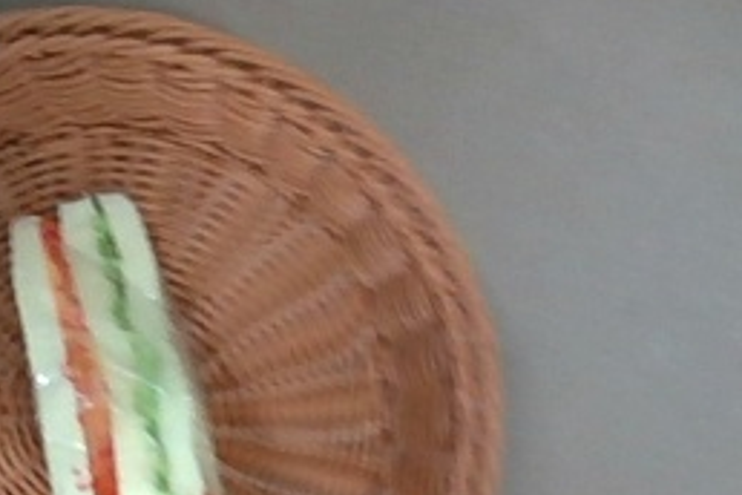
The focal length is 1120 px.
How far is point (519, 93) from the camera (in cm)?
41.4
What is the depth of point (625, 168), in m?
0.42
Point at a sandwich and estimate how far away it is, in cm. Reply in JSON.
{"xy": [116, 389], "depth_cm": 35.1}
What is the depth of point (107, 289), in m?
0.38
